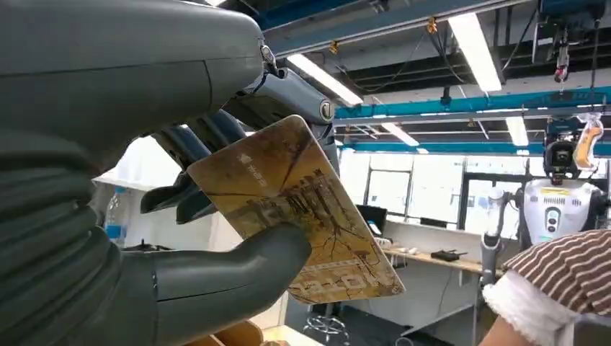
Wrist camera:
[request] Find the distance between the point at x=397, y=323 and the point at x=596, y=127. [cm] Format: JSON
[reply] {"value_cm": 188.8}
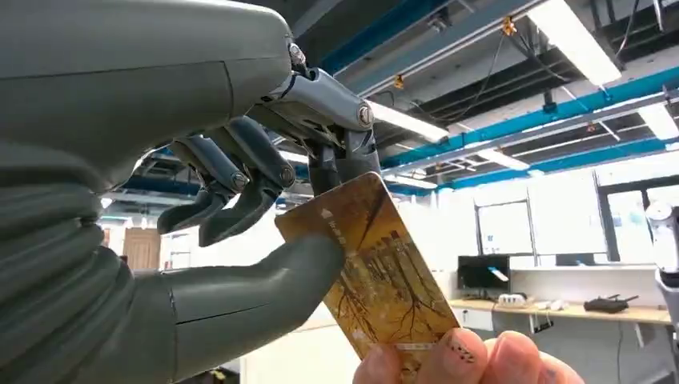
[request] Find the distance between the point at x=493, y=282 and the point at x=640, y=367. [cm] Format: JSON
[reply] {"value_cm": 94.9}
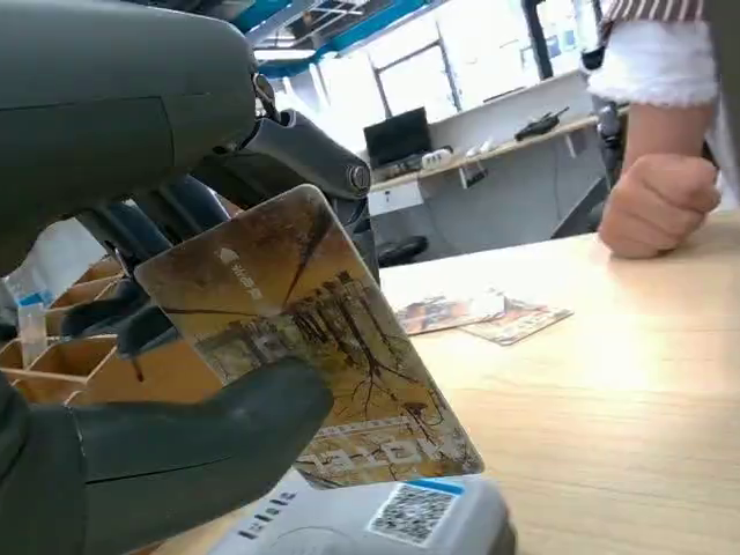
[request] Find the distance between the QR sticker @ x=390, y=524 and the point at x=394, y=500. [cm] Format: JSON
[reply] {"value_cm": 1.0}
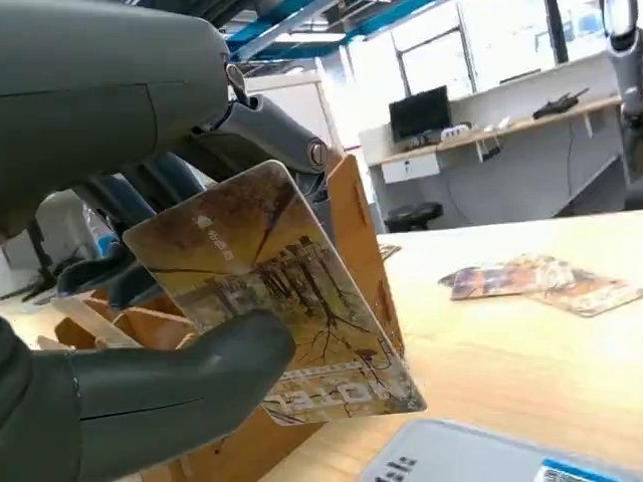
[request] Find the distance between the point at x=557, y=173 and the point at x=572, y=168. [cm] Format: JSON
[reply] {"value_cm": 7.3}
